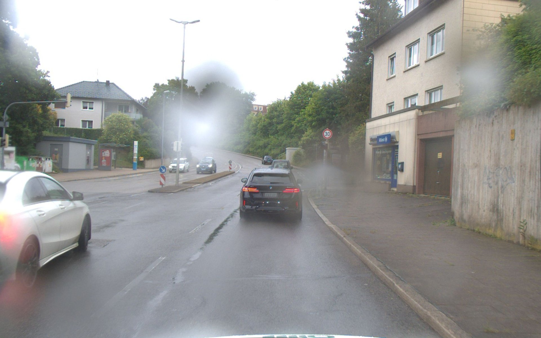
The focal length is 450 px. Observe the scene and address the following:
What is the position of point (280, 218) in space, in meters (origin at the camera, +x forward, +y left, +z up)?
(12.53, -0.15, -1.36)

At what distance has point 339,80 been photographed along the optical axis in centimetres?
5802

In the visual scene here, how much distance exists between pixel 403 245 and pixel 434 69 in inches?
645

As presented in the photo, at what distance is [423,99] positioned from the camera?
2370 cm

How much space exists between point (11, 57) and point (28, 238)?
3589cm

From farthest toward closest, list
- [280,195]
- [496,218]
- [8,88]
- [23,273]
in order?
[8,88]
[280,195]
[496,218]
[23,273]

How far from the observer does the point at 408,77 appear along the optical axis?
25.4 meters

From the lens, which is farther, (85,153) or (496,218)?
(85,153)

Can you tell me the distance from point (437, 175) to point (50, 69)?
3343 centimetres

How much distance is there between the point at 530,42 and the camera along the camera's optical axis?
9.89 m

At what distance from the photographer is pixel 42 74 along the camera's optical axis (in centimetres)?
3875

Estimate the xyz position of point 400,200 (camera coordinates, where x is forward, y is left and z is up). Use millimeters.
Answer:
(17428, -4822, -1248)

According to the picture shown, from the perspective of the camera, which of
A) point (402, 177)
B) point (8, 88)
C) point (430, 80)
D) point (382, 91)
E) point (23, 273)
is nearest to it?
point (23, 273)

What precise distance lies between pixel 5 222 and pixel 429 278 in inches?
200

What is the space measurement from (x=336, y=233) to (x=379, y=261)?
3.51 m

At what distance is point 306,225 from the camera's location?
1233cm

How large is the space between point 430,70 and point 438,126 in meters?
5.78

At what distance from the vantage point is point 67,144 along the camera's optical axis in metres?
45.1

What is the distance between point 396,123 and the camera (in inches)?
866

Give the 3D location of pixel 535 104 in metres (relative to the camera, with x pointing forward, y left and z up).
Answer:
(8.60, -4.92, 1.11)

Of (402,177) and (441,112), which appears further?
(402,177)

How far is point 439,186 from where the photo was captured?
1841 centimetres

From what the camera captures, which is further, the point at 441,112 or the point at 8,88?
the point at 8,88
